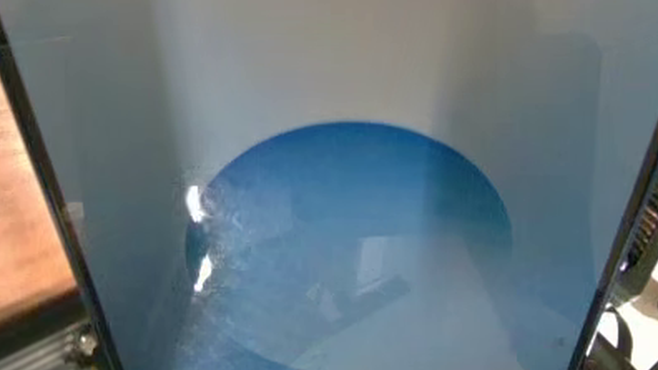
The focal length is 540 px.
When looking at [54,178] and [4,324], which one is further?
[4,324]

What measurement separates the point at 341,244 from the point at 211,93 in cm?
2.6

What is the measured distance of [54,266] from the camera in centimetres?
30.9

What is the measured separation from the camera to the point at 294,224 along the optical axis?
70 mm

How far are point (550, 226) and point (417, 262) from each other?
1.8cm

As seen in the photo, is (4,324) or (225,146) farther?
(4,324)

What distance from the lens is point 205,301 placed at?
77mm

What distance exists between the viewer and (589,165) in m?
0.06

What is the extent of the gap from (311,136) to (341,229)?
0.01 meters

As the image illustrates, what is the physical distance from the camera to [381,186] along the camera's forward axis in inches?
2.63

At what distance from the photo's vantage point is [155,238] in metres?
0.07

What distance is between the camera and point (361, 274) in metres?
0.07

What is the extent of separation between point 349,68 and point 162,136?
2.3 centimetres

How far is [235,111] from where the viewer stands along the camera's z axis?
0.06 meters

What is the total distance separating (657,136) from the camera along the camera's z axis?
62mm

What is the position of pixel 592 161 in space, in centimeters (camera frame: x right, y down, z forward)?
(3.2, -0.3, 6.4)

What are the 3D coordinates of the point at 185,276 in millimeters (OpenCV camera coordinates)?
(-20, 13, 75)

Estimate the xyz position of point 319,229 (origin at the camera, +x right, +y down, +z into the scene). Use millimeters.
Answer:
(-1, 6, 71)

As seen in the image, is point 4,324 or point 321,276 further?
point 4,324

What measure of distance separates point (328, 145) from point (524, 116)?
0.02 m
